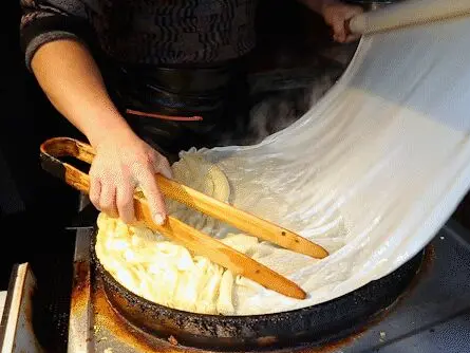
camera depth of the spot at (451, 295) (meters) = 0.99
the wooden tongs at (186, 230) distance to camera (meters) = 0.89
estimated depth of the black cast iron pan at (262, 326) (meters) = 0.88
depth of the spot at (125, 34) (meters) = 1.11
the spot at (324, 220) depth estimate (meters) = 1.10
